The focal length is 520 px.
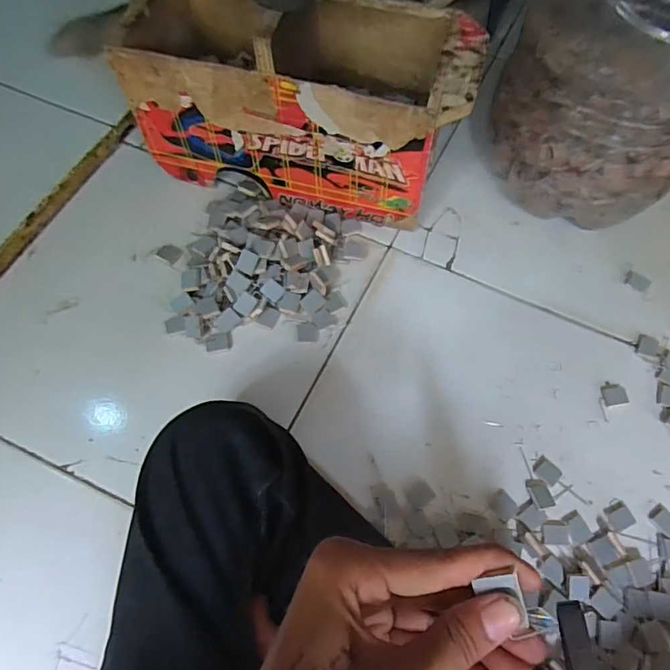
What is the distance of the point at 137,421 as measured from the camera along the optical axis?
21.69 inches

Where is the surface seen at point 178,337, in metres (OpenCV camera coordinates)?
(-0.172, 0.004, 0.592)

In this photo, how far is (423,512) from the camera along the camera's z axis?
0.50 metres

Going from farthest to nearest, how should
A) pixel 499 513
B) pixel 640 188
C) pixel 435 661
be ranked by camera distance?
pixel 640 188 → pixel 499 513 → pixel 435 661

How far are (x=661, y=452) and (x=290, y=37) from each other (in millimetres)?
582

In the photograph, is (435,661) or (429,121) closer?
(435,661)

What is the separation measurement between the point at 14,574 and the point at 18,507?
6.3 cm

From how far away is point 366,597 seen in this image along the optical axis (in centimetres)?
20.6

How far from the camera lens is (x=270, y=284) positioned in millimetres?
605

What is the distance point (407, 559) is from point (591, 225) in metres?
0.56

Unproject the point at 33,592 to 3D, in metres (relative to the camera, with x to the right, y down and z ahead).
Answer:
(-0.280, 0.241, 0.490)

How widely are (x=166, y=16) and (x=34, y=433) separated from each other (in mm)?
466

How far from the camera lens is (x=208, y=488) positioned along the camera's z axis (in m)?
0.40

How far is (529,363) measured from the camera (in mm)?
575

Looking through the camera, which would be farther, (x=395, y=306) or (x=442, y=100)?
(x=395, y=306)

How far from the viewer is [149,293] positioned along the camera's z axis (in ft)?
2.02

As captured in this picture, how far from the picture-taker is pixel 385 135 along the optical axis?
0.55 meters

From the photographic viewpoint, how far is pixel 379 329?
0.60 metres

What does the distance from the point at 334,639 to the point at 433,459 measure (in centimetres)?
35.2

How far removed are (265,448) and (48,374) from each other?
0.976 feet

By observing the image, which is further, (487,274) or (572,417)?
(487,274)

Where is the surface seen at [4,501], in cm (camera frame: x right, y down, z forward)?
(-32.5, 16.6, 52.9)

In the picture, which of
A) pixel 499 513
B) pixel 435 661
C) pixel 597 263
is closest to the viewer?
pixel 435 661
